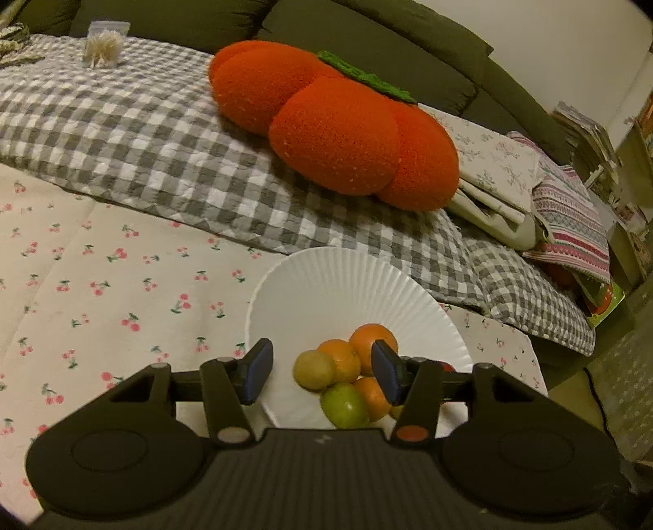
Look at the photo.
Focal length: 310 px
What is the depth value of the surface at <394, 112>, in cm? No need to be exact. Return JSON. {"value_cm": 29}
What's the distance from my viewpoint to the surface at <471, 269>, in cm? No need to be exact. Return JSON. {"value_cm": 41}
How far into the scene is the surface at <224, 76>, counting from the camera, in cm? No need to be exact. Return JSON. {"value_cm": 25}
In three-dimensional space, how far apart are the surface at <303, 220> and the surface at <482, 156>, in cm? No need to be exact. Return JSON. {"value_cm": 45}
How far apart, point to point, are the surface at <224, 76> and the surface at <67, 279>, in cm? No need to be exact. Return JSON. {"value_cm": 24}
depth from camera for the surface at <67, 279>
[cm] No need to be exact. Return JSON. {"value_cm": 17}
I want to know how far the surface at <353, 167> is from the camera. [cm] No need to be exact. Return JSON. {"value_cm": 27}
